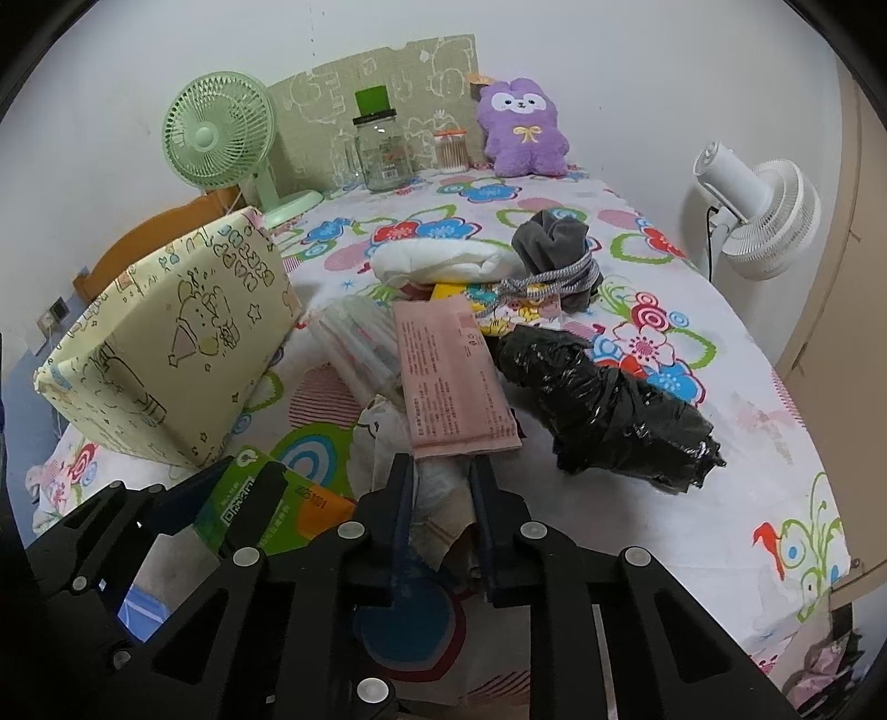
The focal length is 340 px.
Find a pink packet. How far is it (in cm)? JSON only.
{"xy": [457, 409], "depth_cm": 13.4}
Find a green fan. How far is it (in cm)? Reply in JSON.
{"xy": [220, 130], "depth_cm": 33.0}
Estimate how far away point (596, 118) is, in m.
0.469
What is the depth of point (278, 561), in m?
0.067
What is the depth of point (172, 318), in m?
0.130
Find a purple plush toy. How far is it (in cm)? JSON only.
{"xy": [525, 141], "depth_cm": 42.0}
